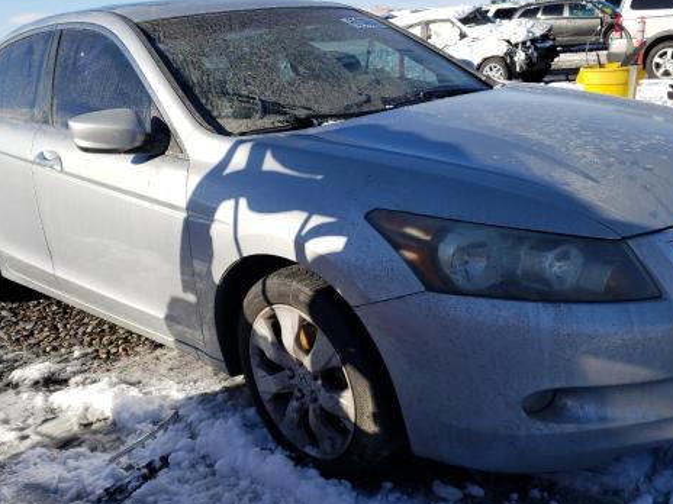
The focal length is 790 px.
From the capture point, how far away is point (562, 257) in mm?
2091

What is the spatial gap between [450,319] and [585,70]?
5.06 meters

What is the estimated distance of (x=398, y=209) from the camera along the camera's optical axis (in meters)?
2.26

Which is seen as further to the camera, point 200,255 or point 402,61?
point 402,61

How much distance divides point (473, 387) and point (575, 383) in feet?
0.90

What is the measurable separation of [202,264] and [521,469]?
1296 millimetres

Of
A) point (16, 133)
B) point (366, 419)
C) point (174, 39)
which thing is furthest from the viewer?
point (16, 133)

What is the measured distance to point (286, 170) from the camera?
2.58 metres

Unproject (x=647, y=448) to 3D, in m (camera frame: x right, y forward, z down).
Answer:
(0.87, 2.15, 0.55)

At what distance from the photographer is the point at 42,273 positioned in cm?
390

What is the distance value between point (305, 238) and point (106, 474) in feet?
3.88

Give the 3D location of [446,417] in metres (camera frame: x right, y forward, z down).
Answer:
(0.31, 2.23, 0.48)

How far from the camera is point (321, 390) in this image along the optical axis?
255 cm

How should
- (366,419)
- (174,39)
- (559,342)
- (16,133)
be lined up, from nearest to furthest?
(559,342)
(366,419)
(174,39)
(16,133)

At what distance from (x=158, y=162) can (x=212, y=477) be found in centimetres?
116

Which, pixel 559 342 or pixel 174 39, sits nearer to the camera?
pixel 559 342

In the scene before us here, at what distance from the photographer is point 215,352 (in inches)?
116

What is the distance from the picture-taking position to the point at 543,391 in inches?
82.7

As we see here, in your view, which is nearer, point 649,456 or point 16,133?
point 649,456

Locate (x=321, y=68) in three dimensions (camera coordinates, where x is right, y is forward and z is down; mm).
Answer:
(-62, 3311, -763)

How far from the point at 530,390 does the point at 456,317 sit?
0.28m

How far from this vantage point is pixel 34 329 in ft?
14.3

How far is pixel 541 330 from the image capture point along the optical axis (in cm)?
204
